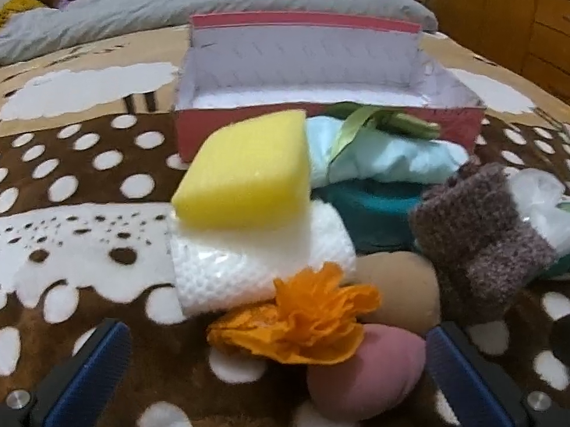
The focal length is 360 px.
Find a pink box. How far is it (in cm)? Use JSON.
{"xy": [248, 64], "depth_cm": 38.4}
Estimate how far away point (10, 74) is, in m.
0.675
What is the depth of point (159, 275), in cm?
19.1
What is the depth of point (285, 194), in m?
0.142
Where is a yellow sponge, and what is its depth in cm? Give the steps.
Pixel: (248, 177)
Edge pixels: (184, 176), (309, 165)
Apparent size = √((309 - 184)² + (176 - 165)²) = 125 px
Actual size ≈ 5.3 cm
Depth = focal length × actual size / apparent size = 360 × 5.3 / 125 = 15.3 cm
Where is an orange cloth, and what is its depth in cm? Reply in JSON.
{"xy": [309, 326], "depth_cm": 10.8}
